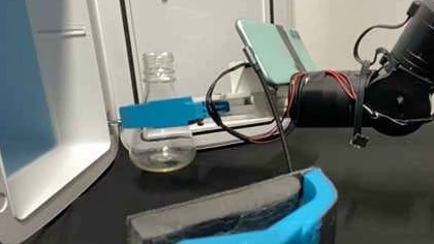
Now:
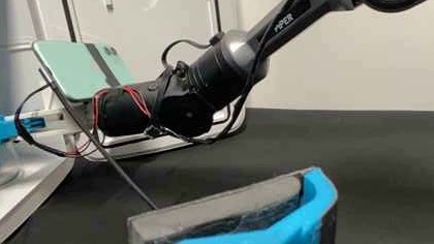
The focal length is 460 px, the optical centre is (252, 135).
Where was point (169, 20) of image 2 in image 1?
[223, 14]
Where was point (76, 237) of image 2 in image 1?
[117, 227]
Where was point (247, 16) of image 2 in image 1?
[299, 15]
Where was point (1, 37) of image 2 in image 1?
[54, 22]
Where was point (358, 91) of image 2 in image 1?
hidden
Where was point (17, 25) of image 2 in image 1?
[72, 10]
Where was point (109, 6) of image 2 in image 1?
out of view
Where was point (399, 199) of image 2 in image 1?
out of view
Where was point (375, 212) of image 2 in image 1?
out of view
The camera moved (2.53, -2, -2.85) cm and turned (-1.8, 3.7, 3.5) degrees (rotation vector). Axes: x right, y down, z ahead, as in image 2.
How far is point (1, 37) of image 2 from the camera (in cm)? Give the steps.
In image 1: (54, 22)
Lens distortion: too large to triangulate
Estimated depth: about 59.7 cm
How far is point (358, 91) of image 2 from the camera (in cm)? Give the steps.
In image 1: hidden, so can't triangulate
Estimated depth: about 78.6 cm
